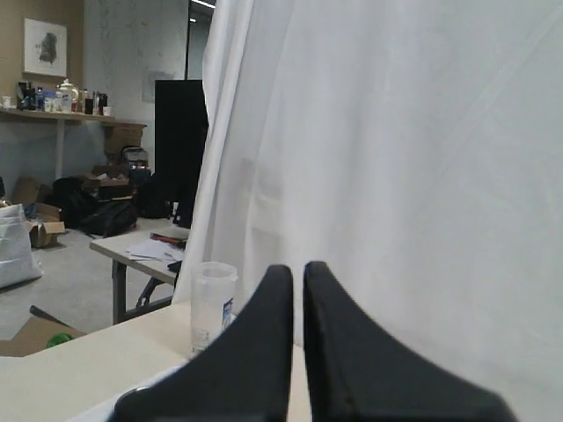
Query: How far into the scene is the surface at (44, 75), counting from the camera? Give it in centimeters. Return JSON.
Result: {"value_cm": 427.2}
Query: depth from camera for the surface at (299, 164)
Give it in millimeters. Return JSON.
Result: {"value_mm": 838}
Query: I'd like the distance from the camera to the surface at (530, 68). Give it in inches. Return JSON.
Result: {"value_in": 24.1}
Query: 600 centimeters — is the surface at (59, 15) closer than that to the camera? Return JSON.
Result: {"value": true}
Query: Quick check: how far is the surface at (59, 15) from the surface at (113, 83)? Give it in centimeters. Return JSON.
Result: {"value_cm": 80.6}
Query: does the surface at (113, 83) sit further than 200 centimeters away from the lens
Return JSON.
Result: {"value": true}
